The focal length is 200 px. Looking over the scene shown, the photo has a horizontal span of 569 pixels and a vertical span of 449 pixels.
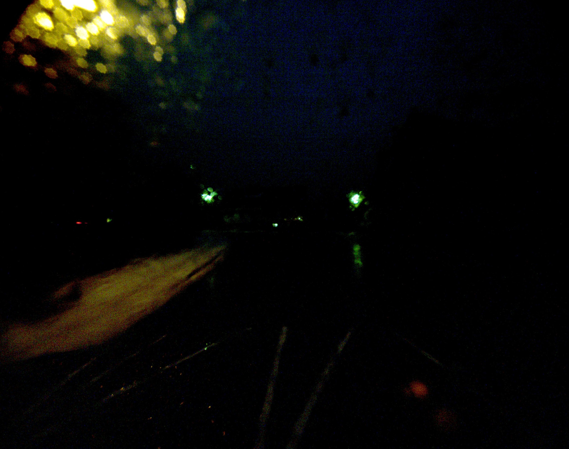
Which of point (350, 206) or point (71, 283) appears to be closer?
point (71, 283)

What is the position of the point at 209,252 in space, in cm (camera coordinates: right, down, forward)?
(-417, 142, 1102)

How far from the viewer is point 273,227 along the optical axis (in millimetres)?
39114

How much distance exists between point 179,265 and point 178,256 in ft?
7.44

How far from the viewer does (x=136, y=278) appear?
571 centimetres

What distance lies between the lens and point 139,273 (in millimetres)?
6172

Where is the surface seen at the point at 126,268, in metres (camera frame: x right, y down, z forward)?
(-5.43, 1.41, 6.83)

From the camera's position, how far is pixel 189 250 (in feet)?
36.8

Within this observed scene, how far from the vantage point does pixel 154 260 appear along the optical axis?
8.17m

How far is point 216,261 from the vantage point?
8923 mm

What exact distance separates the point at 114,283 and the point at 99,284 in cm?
35

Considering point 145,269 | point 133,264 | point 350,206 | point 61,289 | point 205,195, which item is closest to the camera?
point 61,289

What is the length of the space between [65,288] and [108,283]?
898 millimetres

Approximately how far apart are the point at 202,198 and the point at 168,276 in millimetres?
39711

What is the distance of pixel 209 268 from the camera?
25.1 ft

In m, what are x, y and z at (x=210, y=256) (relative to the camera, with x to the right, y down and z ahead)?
(-3.60, 1.42, 9.58)

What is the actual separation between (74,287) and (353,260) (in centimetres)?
879

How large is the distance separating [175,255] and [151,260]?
3.20 feet

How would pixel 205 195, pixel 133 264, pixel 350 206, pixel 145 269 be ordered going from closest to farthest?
1. pixel 145 269
2. pixel 133 264
3. pixel 205 195
4. pixel 350 206

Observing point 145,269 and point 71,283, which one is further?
point 145,269

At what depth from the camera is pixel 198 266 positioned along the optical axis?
297 inches

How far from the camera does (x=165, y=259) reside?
834 centimetres
